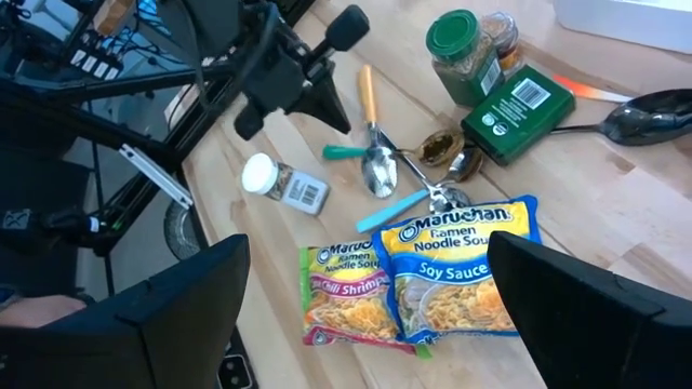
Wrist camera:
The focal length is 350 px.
Which is at a greater distance from the camera, point column 41, row 275 or point column 42, row 18?
Answer: point column 41, row 275
Is it more than 8 cm from the camera to point column 144, row 366? (Y/N)
Answer: N
What distance is there between point column 42, row 18 and point column 453, row 185? A rough figure will do.
Answer: 196 cm
